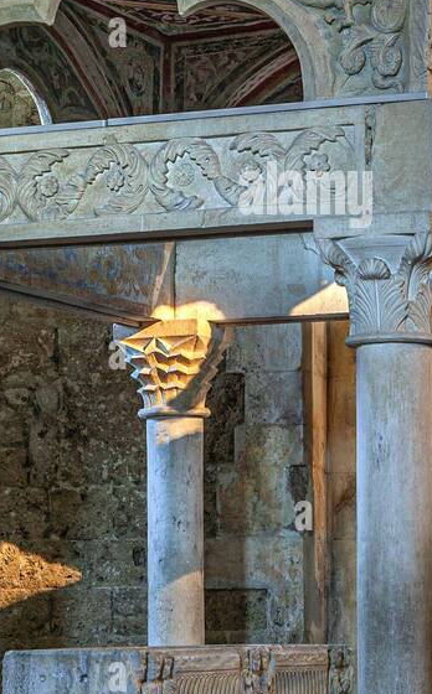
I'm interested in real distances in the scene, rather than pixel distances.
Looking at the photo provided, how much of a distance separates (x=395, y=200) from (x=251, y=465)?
3.81 m

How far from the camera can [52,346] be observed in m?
11.5

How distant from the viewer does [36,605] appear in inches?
446

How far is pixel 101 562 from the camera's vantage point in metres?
11.4

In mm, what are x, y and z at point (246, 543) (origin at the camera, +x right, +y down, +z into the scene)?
(141, 908, 10394)

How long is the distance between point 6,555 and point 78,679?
167 inches

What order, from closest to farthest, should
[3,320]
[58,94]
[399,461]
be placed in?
1. [399,461]
2. [58,94]
3. [3,320]

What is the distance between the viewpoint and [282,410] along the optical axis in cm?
1020

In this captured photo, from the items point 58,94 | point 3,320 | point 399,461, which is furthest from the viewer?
point 3,320

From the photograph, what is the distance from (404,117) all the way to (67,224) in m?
1.16

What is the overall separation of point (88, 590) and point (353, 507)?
76.8 inches

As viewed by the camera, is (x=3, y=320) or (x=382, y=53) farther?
(x=3, y=320)

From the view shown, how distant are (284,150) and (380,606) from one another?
4.56ft

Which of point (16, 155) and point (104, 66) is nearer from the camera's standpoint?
point (16, 155)

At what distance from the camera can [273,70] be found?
9177 mm

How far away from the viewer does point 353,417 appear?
10115mm

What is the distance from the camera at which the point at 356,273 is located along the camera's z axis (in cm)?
669

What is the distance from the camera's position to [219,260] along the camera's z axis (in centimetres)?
905

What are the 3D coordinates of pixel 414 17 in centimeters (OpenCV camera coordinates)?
(59, -98, 660)

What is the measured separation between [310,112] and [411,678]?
170 cm

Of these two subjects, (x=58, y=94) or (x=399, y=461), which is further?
(x=58, y=94)

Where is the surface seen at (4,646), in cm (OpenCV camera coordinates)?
(-104, 148, 1117)

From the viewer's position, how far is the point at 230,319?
9039 mm
